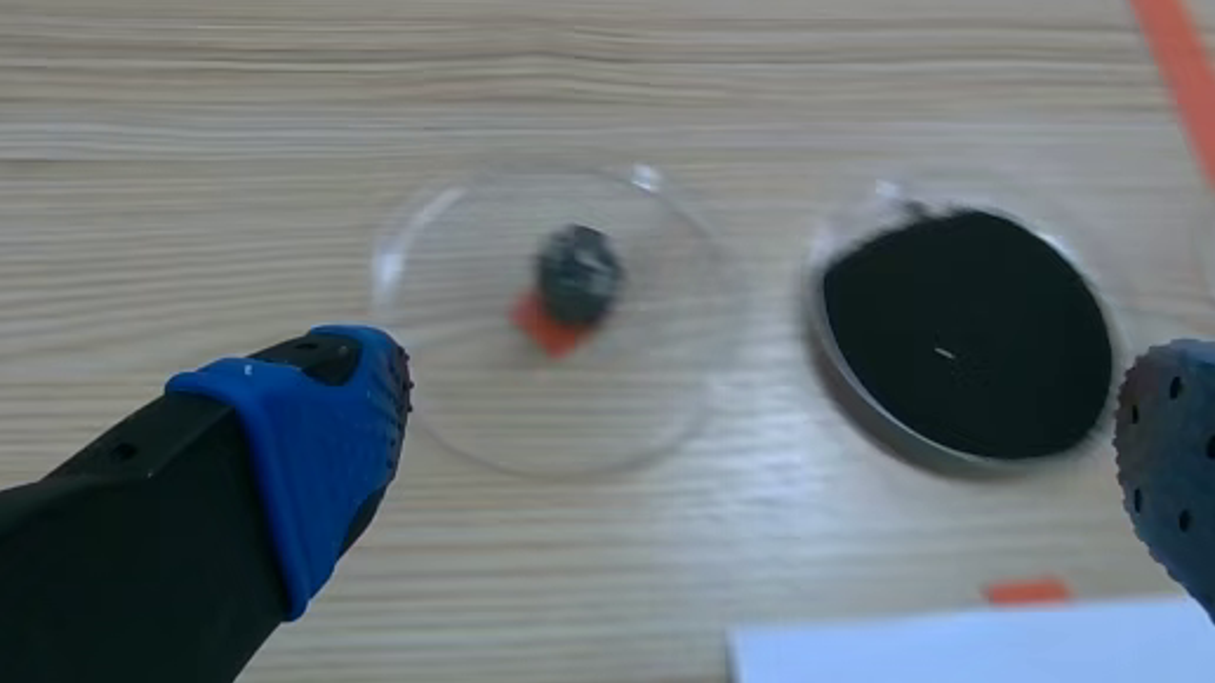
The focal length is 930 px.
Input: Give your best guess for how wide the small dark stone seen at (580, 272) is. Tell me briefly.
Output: Probably around 20 mm.
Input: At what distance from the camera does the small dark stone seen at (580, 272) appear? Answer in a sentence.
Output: The camera is 215 mm from the small dark stone seen at (580, 272).
